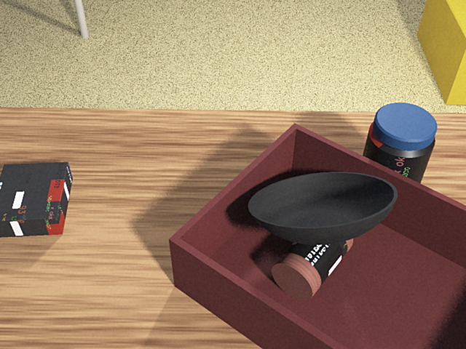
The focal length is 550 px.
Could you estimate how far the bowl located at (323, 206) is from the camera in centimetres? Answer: The camera is 55 cm from the bowl located at (323, 206).
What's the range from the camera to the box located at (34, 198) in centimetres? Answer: About 58 cm from the camera.
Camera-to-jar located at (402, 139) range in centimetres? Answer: Around 53 cm.
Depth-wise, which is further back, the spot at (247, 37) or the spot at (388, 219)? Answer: The spot at (247, 37) is deeper.
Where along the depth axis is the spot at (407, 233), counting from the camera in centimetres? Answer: Its depth is about 57 cm.
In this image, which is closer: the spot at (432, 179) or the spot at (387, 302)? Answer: I'd say the spot at (387, 302).
